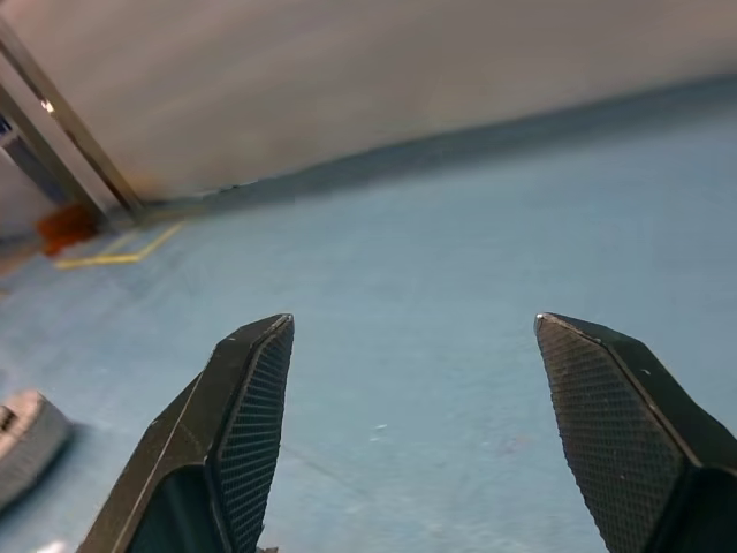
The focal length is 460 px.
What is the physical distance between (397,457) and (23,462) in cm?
26.9

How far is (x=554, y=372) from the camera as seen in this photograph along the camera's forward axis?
95mm

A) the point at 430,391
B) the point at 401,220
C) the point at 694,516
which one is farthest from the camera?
the point at 401,220

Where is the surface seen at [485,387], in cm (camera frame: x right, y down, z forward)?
(6.2, 5.6, 23.2)

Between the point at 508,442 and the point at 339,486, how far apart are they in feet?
0.27

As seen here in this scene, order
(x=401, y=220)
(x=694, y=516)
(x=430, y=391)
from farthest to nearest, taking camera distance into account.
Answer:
(x=401, y=220) → (x=430, y=391) → (x=694, y=516)

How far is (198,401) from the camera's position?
0.07 meters

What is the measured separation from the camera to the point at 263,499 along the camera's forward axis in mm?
79

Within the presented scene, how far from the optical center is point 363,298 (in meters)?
0.35

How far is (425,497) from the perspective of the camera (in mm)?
193

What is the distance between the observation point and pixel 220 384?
0.07m

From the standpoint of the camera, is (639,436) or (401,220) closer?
(639,436)

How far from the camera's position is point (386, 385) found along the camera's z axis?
0.27 meters

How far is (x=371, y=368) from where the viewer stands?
0.28 m

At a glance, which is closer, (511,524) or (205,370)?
(205,370)

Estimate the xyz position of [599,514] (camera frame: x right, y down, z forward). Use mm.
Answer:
(39, 40, 76)

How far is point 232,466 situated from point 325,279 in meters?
0.33

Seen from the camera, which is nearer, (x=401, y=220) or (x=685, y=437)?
(x=685, y=437)

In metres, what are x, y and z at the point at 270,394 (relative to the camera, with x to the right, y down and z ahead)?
(-0.017, 0.022, 0.084)

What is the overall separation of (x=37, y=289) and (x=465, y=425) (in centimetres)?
89.6

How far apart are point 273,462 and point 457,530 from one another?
4.77 inches

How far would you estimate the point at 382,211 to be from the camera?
46.4 centimetres

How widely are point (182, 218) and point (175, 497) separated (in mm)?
827
